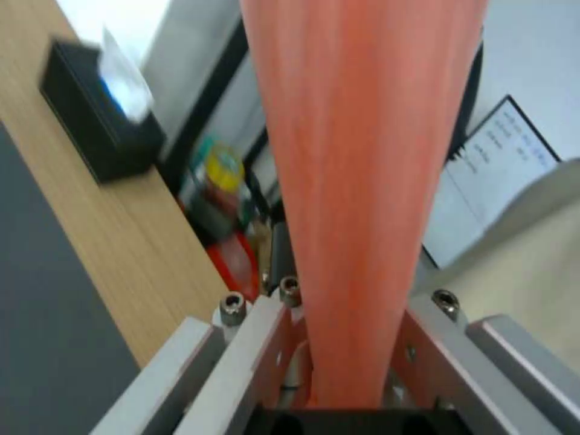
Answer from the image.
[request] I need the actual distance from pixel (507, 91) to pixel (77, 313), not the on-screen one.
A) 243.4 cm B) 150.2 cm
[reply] A
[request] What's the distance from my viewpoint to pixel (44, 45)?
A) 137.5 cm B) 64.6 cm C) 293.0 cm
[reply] B
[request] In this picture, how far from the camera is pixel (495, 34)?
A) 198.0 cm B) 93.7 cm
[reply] A
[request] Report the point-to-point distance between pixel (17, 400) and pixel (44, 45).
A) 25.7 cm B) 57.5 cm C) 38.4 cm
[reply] B
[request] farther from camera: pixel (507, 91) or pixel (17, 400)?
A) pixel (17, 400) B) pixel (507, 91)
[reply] B
